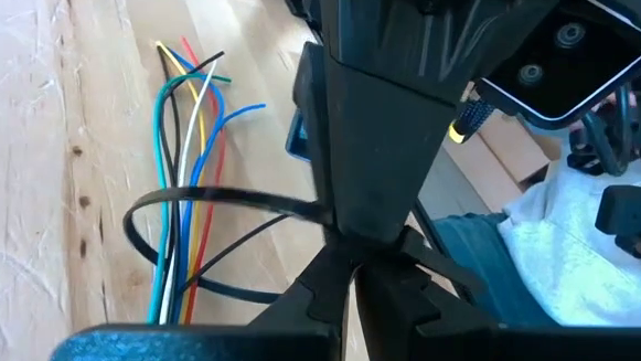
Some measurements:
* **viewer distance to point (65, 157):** 16 centimeters
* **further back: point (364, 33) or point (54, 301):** point (54, 301)
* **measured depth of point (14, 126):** 15 centimeters
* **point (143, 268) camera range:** 15 centimeters
